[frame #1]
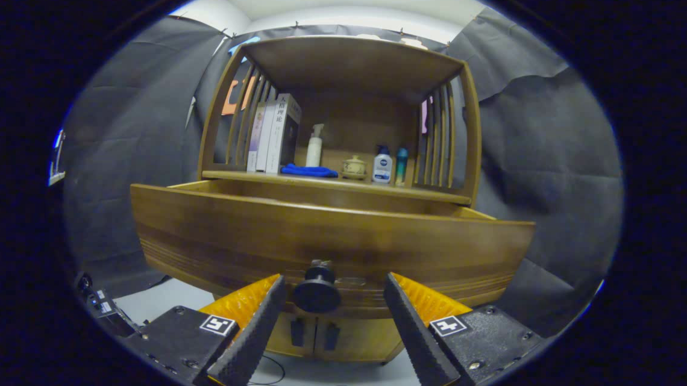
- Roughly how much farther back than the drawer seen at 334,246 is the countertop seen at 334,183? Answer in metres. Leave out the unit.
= 0.155
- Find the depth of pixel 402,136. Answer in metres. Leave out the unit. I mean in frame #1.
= 0.652
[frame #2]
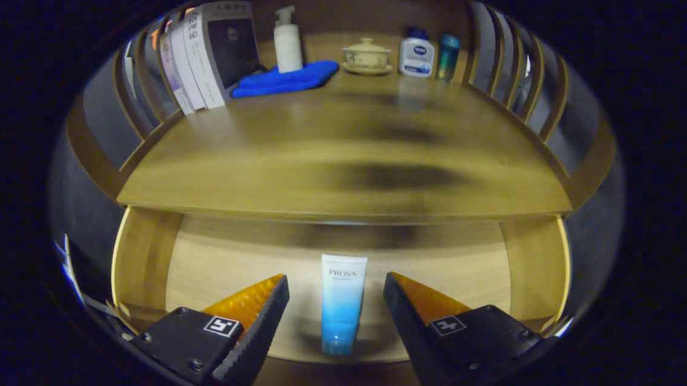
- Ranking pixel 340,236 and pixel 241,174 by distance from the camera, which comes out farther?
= pixel 340,236
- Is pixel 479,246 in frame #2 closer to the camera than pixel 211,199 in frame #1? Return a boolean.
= false
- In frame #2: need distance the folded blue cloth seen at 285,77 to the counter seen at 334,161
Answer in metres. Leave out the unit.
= 0.199
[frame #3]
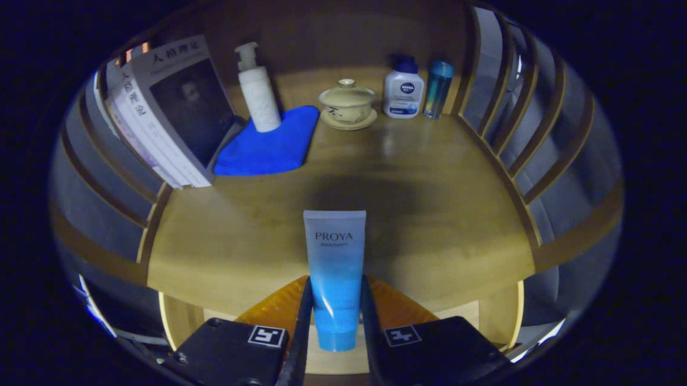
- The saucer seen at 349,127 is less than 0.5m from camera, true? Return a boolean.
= true
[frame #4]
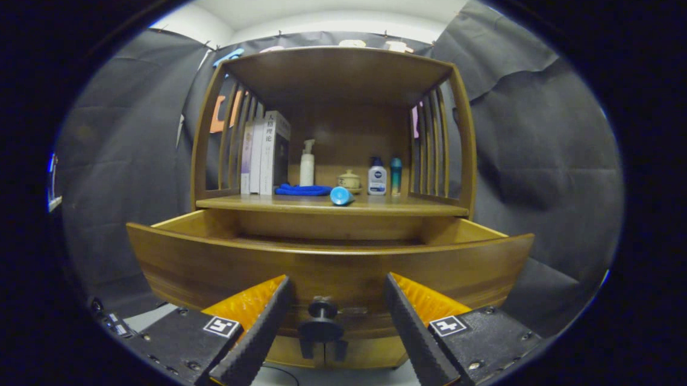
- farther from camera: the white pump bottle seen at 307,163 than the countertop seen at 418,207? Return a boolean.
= true
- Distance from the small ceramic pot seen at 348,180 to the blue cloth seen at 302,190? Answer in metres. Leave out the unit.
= 0.148
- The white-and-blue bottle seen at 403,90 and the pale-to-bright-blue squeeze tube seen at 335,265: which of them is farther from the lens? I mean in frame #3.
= white-and-blue bottle
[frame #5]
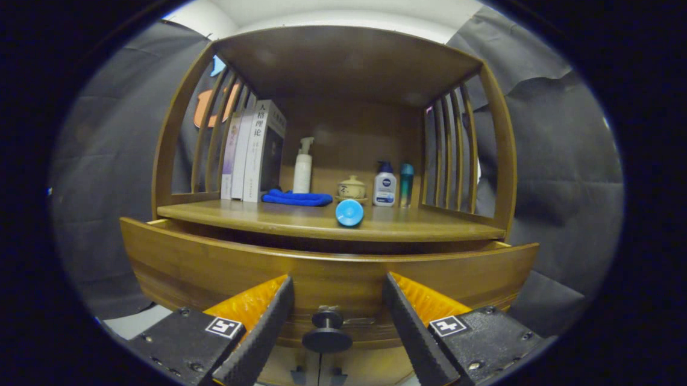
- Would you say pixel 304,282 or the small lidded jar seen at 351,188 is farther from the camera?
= small lidded jar seen at 351,188
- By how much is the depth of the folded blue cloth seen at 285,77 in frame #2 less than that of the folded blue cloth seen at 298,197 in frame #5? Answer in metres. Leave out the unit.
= 0.198
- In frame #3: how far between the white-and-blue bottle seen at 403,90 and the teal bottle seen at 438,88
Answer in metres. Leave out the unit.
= 0.073
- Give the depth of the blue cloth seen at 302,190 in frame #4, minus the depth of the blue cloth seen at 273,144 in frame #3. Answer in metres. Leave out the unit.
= 0.267
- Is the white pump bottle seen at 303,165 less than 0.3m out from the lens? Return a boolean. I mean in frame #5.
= false
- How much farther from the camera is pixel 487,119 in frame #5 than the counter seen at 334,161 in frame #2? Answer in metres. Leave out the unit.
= 0.596
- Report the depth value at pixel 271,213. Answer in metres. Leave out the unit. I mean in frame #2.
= 0.099
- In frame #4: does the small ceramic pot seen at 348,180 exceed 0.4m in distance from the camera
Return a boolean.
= true
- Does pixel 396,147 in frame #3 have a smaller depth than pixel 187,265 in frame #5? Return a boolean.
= false
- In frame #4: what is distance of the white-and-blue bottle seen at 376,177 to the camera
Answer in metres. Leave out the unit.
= 0.627
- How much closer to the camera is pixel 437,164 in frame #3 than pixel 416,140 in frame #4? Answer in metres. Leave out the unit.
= 0.363
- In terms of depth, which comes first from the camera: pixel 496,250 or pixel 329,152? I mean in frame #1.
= pixel 496,250
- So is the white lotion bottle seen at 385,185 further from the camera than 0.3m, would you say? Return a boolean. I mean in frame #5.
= true
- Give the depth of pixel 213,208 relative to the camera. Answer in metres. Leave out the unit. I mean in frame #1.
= 0.150
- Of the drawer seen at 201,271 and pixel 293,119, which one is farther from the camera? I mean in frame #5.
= pixel 293,119
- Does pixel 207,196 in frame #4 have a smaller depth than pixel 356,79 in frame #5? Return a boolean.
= true
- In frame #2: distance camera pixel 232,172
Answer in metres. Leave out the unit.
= 0.118
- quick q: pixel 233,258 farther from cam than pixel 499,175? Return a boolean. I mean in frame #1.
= false
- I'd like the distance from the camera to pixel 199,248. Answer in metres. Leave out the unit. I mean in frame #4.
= 0.139
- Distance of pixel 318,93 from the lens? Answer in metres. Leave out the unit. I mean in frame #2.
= 0.208
